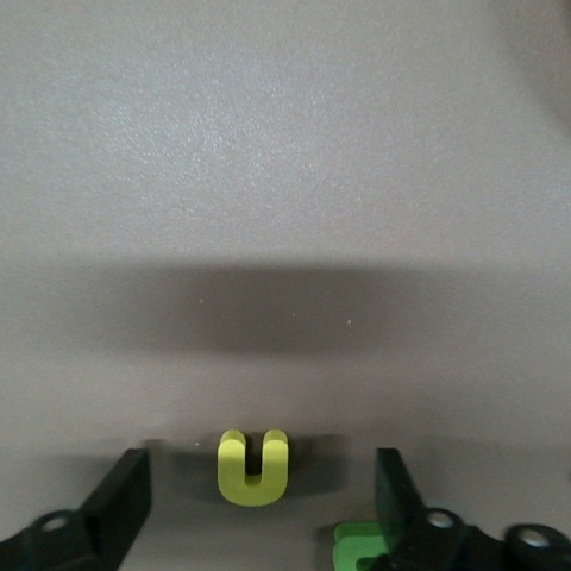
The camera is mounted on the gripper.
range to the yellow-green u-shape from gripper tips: 1.3 centimeters
